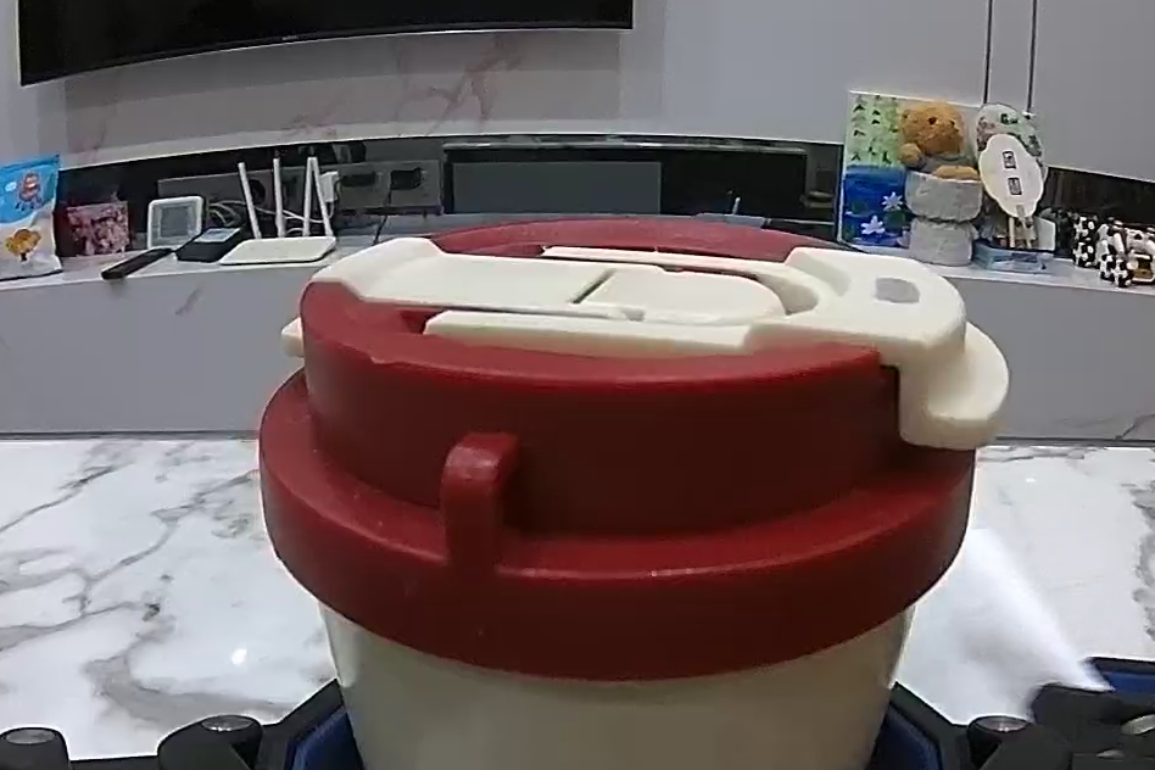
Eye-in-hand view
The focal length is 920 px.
Query: What does the red lid measure across? Answer in inches.
Result: I'd put it at 1.1 inches.
Query: What length does the red lid have? Answer in inches.
Result: That's around 2.8 inches.
Query: how far away is the container at (613, 505) from the camera in this shot
Answer in inches.
Result: The depth is 3.0 inches.
